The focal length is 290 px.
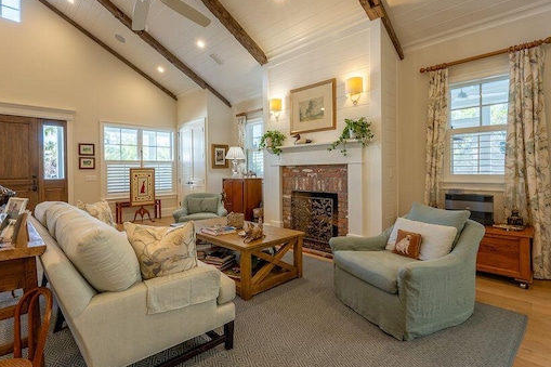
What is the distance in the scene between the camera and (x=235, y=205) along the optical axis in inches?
232

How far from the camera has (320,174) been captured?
4.55 m

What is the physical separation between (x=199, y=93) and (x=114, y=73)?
1976mm

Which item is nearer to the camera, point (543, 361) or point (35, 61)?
point (543, 361)

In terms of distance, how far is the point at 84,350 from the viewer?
1.45m

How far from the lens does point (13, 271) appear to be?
1.44 m

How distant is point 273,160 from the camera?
5.09m

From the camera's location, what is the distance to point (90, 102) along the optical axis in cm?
584

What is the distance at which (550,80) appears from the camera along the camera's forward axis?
3374 millimetres

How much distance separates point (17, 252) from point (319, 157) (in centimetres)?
377

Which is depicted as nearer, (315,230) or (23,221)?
(23,221)

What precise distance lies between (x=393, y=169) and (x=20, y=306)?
167 inches

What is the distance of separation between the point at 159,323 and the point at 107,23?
600 centimetres

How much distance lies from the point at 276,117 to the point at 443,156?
2526mm

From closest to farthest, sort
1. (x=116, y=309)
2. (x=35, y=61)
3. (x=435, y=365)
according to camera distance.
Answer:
(x=116, y=309) → (x=435, y=365) → (x=35, y=61)

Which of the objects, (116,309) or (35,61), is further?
(35,61)

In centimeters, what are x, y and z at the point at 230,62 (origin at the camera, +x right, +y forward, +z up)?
(-90, 548, 238)

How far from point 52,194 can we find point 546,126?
25.2ft

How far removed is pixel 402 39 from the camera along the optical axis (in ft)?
13.8

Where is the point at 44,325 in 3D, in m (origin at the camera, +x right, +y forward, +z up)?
(-0.96, 1.13, -0.59)

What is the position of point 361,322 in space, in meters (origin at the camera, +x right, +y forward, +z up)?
(0.68, 2.49, -1.13)

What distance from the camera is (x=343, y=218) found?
4.32 metres

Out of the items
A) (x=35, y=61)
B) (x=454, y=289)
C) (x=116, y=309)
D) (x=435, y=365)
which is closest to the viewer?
(x=116, y=309)
